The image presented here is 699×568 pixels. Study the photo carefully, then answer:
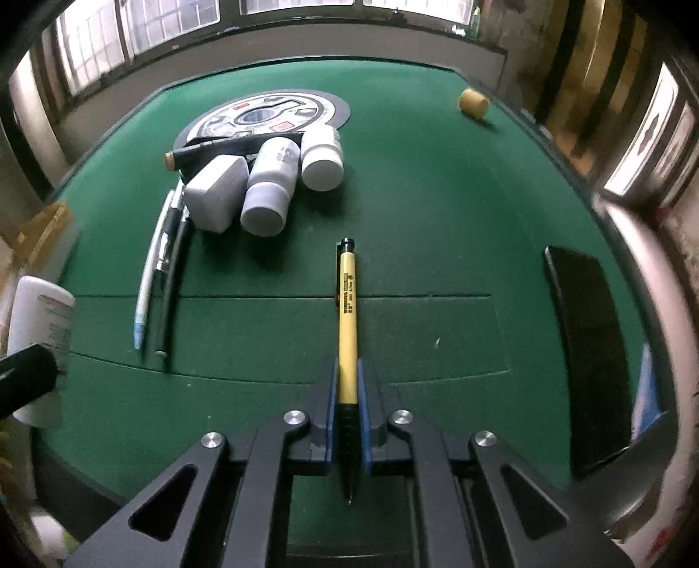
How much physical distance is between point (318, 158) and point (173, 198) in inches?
4.74

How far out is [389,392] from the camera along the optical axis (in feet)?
0.302

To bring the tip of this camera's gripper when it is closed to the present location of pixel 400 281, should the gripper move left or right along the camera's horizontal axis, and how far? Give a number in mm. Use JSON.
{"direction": "right", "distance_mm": 28}

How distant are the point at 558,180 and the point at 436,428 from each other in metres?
0.324

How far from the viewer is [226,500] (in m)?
0.049

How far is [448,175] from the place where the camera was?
0.661 feet

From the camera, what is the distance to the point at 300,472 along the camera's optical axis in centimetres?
6.2

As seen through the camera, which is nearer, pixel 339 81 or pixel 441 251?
pixel 441 251

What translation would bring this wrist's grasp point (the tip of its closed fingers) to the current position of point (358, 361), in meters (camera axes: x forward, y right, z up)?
(-0.018, 0.003, 0.008)

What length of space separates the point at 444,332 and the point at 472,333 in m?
0.017

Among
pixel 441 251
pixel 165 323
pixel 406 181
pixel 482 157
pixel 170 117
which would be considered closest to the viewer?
pixel 165 323

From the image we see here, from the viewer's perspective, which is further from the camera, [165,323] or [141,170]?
[141,170]

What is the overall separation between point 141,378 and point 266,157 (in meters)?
0.156

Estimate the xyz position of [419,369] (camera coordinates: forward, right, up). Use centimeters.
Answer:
(12.3, 3.4, -3.6)

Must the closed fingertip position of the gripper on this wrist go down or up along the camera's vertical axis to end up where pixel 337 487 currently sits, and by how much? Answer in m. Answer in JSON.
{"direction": "down", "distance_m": 0.047}

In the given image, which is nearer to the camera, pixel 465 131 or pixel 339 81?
pixel 465 131

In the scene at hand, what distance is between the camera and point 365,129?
238 mm

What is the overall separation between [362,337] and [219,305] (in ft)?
0.262

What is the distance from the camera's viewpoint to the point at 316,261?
0.152 m

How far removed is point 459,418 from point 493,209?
15.7 centimetres

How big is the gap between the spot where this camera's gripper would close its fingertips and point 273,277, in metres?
0.065

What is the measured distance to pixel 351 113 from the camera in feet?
0.852

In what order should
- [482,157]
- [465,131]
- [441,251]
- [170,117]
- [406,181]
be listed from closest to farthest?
[441,251] → [406,181] → [482,157] → [465,131] → [170,117]

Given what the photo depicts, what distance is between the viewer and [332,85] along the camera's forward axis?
0.323 m

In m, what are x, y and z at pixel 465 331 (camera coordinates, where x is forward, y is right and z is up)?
(0.133, 0.062, -0.020)

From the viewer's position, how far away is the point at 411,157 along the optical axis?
21.2 centimetres

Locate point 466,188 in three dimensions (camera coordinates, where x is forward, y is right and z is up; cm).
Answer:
(19.4, 9.7, 8.7)
